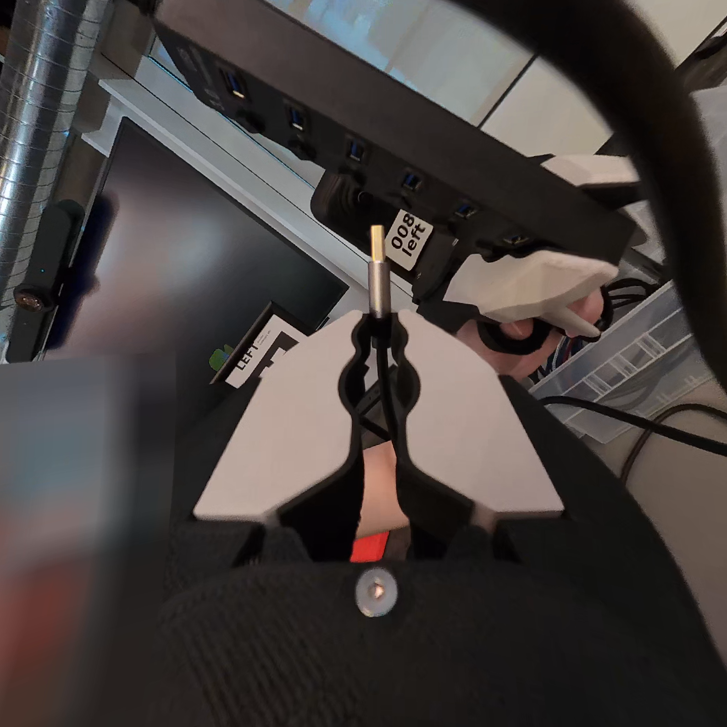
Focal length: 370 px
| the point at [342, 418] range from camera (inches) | 3 |
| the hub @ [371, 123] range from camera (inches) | 4 |
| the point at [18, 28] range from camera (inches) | 69 |
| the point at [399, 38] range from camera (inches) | 86 |
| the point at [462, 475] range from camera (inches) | 3 |
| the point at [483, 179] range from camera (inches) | 5 |
